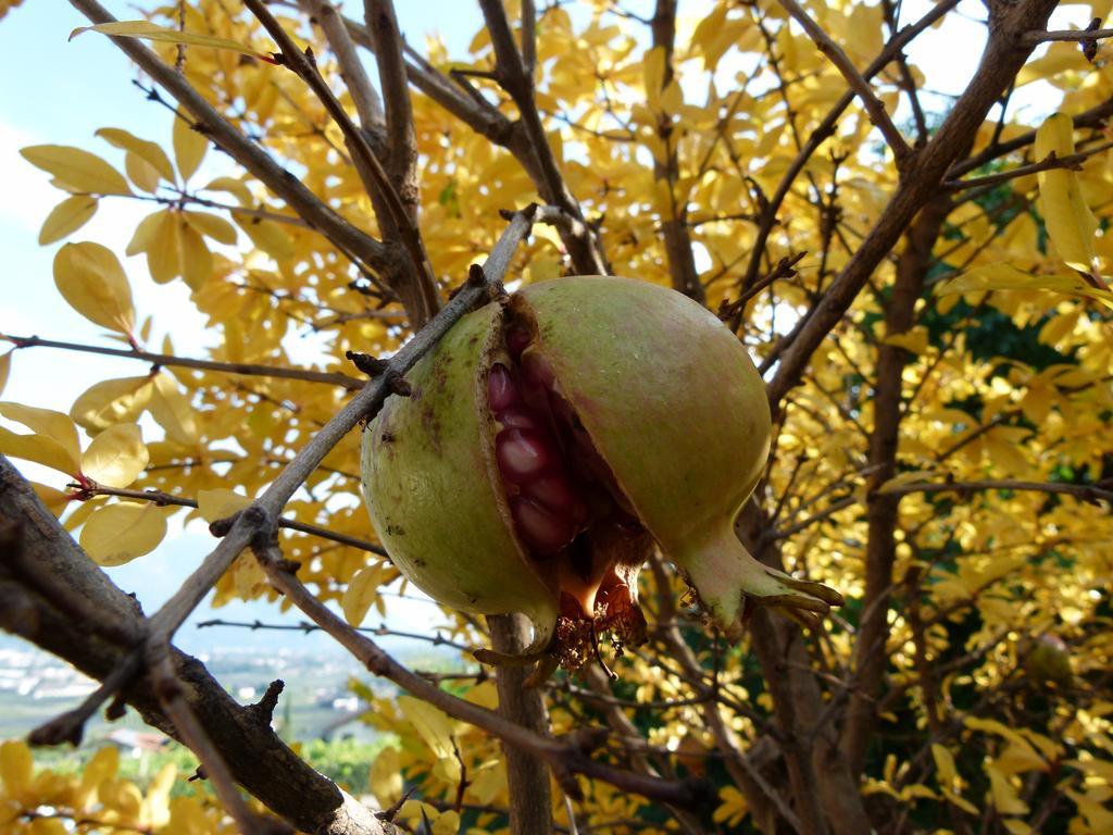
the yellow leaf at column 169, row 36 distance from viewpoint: 203mm
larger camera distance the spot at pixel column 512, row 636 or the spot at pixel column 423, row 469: the spot at pixel column 512, row 636
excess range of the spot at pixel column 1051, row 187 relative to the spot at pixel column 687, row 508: 53mm
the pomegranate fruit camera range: 220mm
